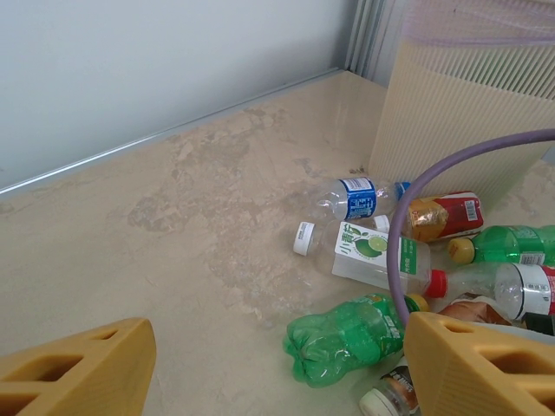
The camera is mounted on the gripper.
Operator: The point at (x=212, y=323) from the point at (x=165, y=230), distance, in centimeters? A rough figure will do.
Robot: 15 cm
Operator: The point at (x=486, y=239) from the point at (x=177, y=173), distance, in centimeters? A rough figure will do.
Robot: 43 cm
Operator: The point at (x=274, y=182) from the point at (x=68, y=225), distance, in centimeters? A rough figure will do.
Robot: 29 cm
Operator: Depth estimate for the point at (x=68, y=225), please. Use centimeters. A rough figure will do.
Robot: 44 cm
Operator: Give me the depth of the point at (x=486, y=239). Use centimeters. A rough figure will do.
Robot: 41 cm
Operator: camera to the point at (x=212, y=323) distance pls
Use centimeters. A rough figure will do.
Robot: 36 cm
